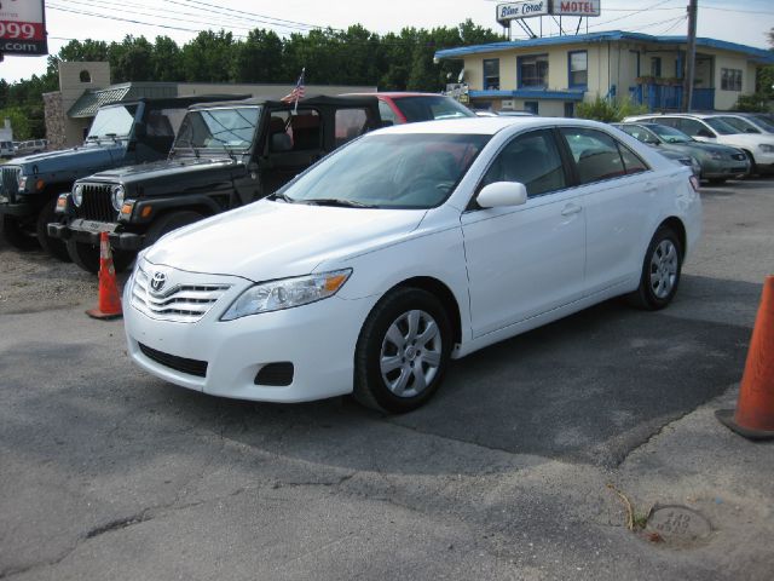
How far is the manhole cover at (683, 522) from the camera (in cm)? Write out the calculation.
Edge pixels: (646, 519), (713, 533)
Physical size ≈ 29.0 cm
Size in pixels = √((713 - 646)² + (533 - 519)²) = 68 px
Focal length ≈ 810 px
Depth = focal length · physical size / size in pixels = 810 · 29.0 / 68 = 345.4 cm
